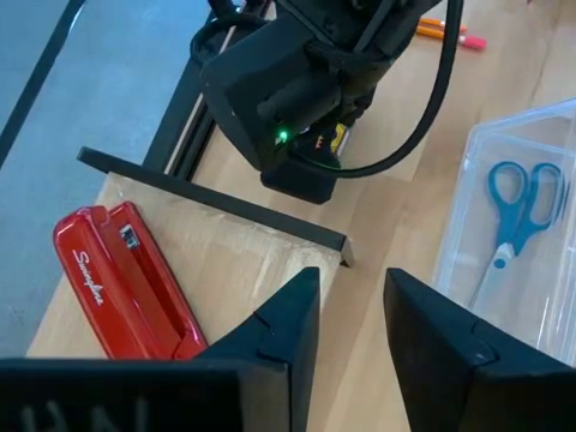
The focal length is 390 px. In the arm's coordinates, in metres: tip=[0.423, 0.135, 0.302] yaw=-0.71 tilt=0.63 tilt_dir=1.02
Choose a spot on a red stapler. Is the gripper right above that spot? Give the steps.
Red stapler: at (129, 281)
Spot straight below the gripper: (363, 316)
Offset right in the image ≈ -0.139 m
Offset up in the image ≈ 0.015 m
Image right, in the arm's axes = (cos(yaw), sin(yaw)) = (cos(-0.71), sin(-0.71)) = (0.758, -0.652)
Image up, in the arm's axes = (-sin(yaw), cos(yaw)) = (0.652, 0.758)
Move = offset right · image right + offset up · image up = -0.139 · (0.758, -0.652) + 0.015 · (0.652, 0.758) = (-0.096, 0.102) m
Goal = tip + move = (0.423, 0.135) + (-0.096, 0.102) = (0.327, 0.237) m
Distance to move = √((-0.096)² + 0.102²) = 0.140 m
Lined up (within 0.02 m)? 0.140 ≥ 0.02, so no
